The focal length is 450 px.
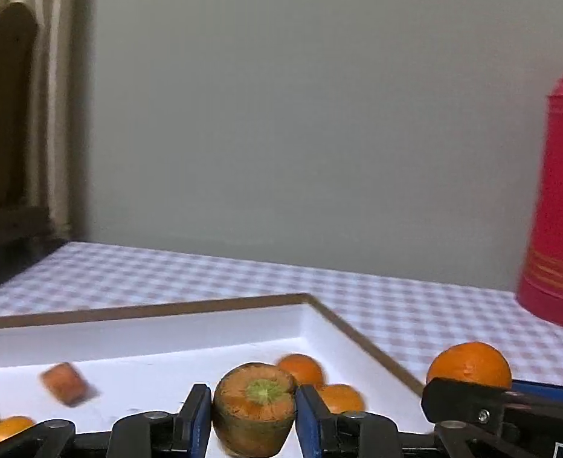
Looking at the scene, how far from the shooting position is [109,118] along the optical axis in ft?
2.224

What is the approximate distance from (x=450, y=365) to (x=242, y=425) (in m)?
0.097

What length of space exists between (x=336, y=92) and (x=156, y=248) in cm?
36.8

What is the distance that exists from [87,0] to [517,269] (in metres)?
0.811

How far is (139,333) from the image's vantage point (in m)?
0.350

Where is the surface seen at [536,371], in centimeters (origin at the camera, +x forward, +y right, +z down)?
(37.8, 25.4, 13.1)

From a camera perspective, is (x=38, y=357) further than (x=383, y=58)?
No

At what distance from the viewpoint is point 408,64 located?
596 millimetres

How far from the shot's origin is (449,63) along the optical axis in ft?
1.923

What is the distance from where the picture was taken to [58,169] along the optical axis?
66.0 cm

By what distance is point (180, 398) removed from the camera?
30.3 cm

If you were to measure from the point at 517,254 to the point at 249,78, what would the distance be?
0.474 meters

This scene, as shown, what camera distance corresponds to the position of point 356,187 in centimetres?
64.1

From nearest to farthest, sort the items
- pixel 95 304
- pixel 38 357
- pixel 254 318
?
pixel 38 357
pixel 254 318
pixel 95 304

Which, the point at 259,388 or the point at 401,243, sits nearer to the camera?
the point at 259,388

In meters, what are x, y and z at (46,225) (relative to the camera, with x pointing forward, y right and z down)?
(0.652, -0.371, -0.014)

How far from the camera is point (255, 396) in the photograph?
13.9 centimetres

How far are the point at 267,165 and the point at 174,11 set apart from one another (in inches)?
11.22

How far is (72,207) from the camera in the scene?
2.360ft

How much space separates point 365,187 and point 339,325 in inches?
12.49

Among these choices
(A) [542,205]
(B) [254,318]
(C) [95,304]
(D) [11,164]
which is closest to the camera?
(B) [254,318]

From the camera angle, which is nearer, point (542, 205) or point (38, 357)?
point (38, 357)

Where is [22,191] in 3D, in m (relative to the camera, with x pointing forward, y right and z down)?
(0.643, -0.414, -0.072)
